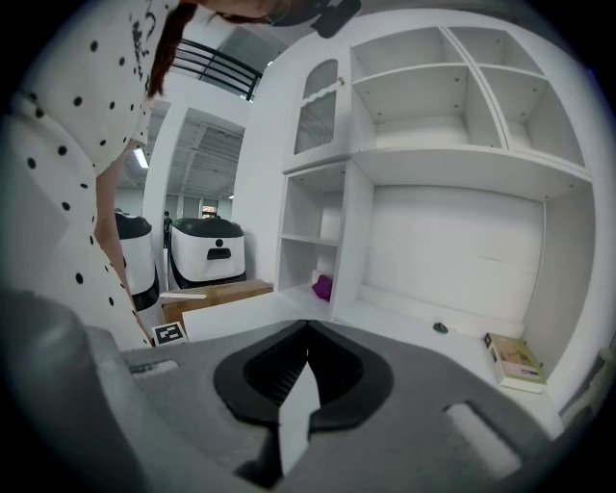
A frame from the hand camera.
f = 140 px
the surface at (263, 224) depth value - 109 cm
the surface at (350, 133) camera range - 35 cm
camera depth of the surface at (372, 168) - 40 cm
camera-nearest of the surface at (273, 213) and the surface at (260, 145) - the surface at (273, 213)
the surface at (393, 121) z-depth - 46 cm
distance camera to the surface at (269, 163) - 105 cm
